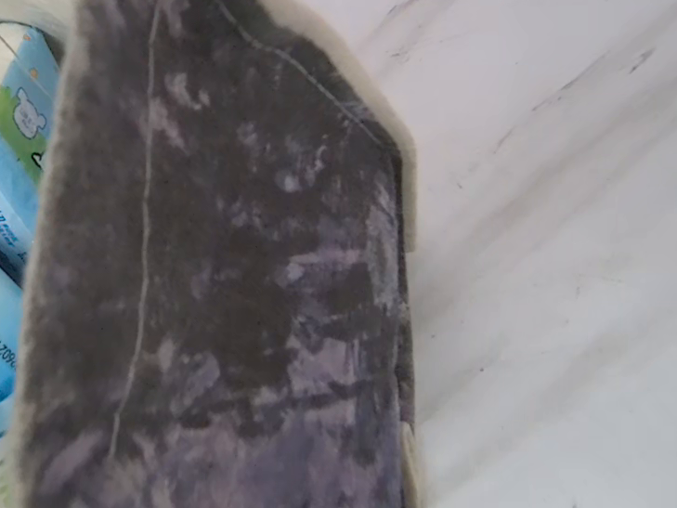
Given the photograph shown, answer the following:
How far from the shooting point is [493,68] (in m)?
0.374

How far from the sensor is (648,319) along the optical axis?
1.070 ft

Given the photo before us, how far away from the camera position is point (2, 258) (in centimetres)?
19.6

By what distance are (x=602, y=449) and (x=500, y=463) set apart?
0.040m

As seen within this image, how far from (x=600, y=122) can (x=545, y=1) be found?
74 millimetres

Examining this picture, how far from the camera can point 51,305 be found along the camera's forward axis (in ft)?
0.258

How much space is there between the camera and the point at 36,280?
3.02 inches

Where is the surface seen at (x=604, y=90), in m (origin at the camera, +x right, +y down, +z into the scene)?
(0.124, -0.077, 0.364)

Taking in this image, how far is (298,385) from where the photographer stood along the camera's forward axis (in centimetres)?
17.0

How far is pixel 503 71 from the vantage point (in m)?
0.373

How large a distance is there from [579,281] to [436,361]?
7.2cm

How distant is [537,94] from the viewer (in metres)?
0.367

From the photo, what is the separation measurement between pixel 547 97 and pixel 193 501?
0.305 m

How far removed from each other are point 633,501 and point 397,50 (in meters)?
0.234

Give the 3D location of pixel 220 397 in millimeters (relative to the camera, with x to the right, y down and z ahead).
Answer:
(-25, 28, 131)

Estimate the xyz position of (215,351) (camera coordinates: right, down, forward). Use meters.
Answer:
(-0.026, 0.019, 0.130)

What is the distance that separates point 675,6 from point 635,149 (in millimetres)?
79

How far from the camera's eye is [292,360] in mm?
168
